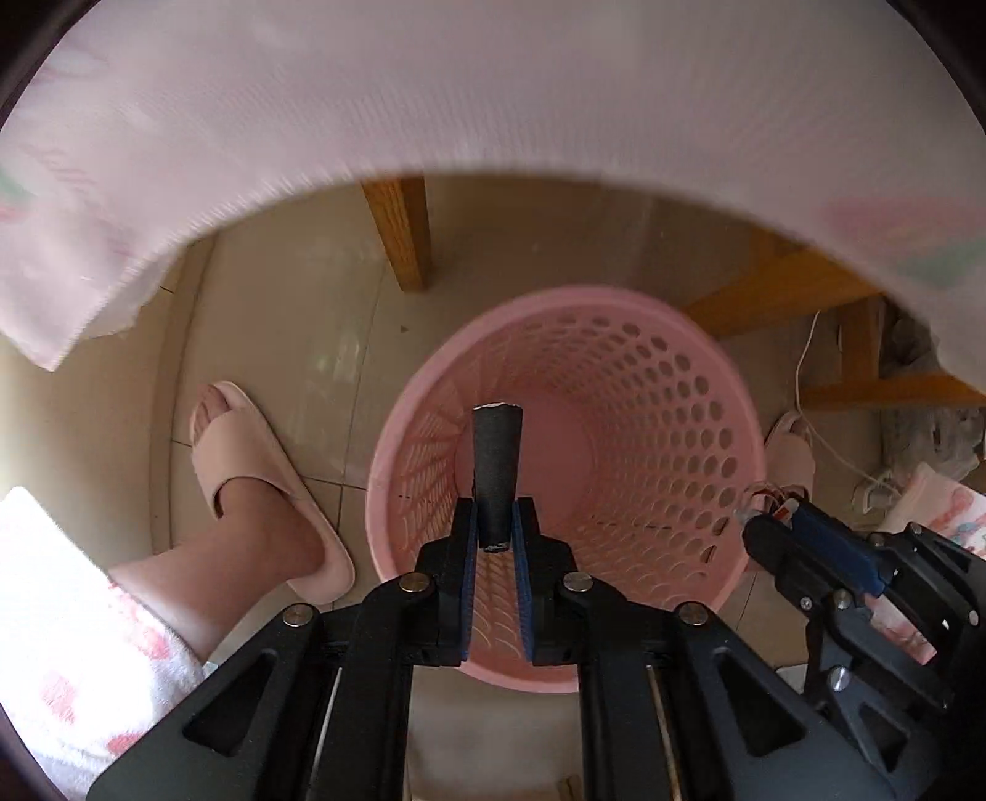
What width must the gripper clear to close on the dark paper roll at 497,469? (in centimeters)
1.5 cm
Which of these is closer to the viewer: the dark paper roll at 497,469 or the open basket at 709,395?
the dark paper roll
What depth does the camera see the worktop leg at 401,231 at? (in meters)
0.257 m
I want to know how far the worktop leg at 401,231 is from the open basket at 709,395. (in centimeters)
24.9 cm
